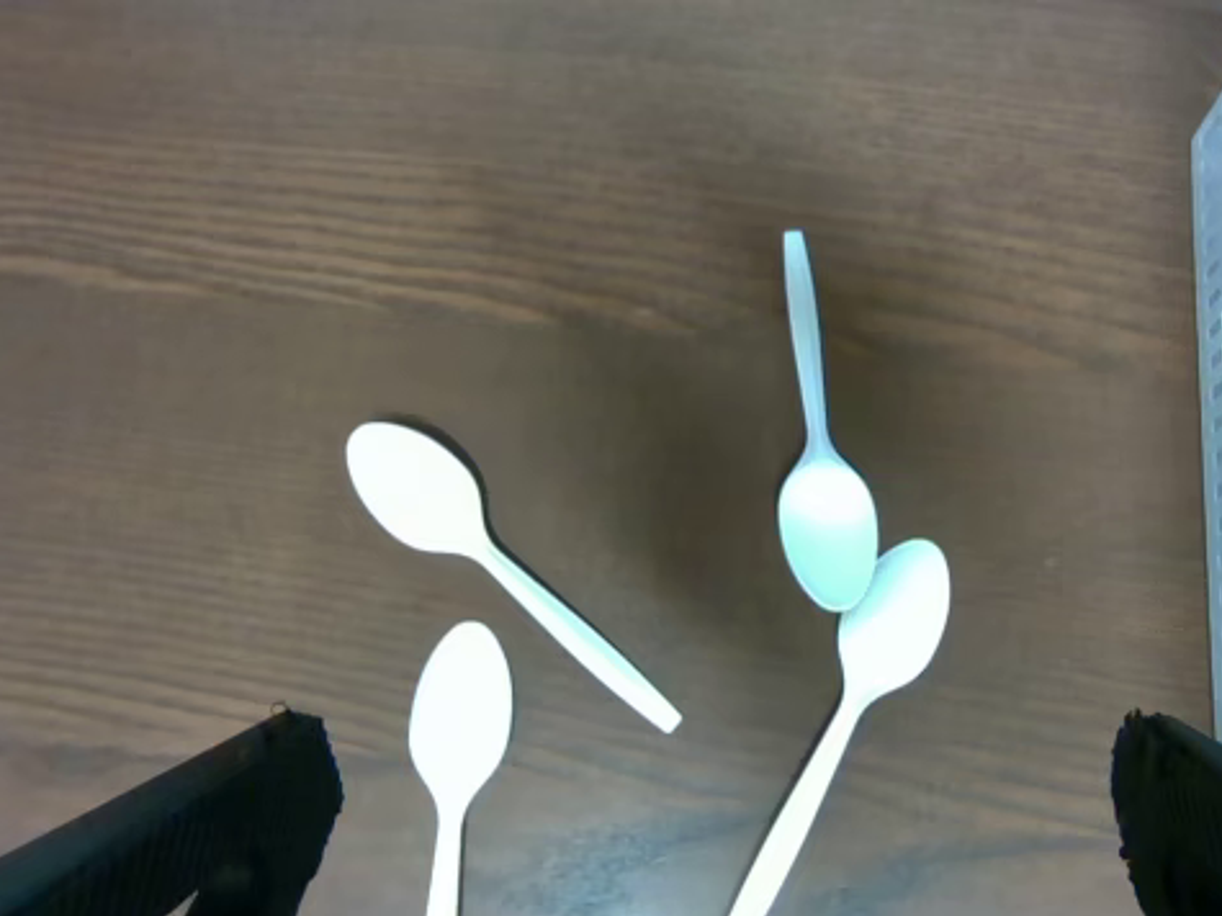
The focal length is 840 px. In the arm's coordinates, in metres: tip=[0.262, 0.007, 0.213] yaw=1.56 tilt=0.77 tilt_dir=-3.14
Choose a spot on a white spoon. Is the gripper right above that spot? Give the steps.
White spoon: at (824, 505)
Spot straight below the gripper: (716, 744)
Gap right in the image ≈ 0.040 m
Gap up in the image ≈ 0.087 m
Image right, in the arm's axes = (cos(yaw), sin(yaw)) = (cos(1.56), sin(1.56)) = (0.011, 1.000)
Image up, in the arm's axes = (-sin(yaw), cos(yaw)) = (-1.000, 0.011)
Move = gap right × image right + gap up × image up = 0.040 × (0.011, 1.000) + 0.087 × (-1.000, 0.011) = (-0.087, 0.041) m
Target = tip + move = (0.262, 0.007) + (-0.087, 0.041) = (0.175, 0.048) m
Distance to move = √((-0.087)² + 0.041²) = 0.096 m
Lined up (within 0.02 m)? 0.096 ≥ 0.02, so no
